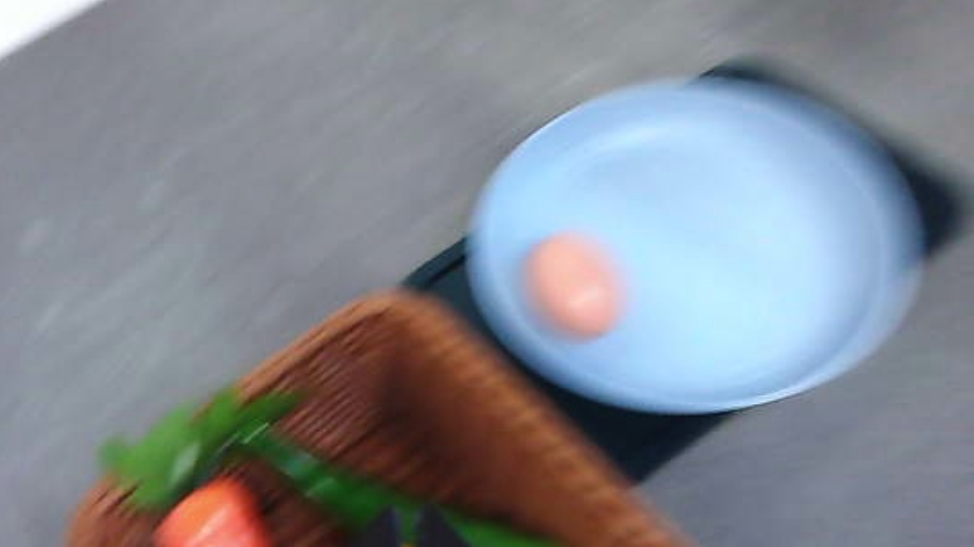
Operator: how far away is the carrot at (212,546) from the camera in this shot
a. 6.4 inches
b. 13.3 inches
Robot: b. 13.3 inches
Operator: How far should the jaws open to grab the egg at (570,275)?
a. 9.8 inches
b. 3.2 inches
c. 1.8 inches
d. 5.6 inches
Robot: c. 1.8 inches
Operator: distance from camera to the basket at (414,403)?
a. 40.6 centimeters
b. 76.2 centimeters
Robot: a. 40.6 centimeters
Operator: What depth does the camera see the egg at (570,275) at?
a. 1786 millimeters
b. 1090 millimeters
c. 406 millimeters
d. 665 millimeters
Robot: c. 406 millimeters
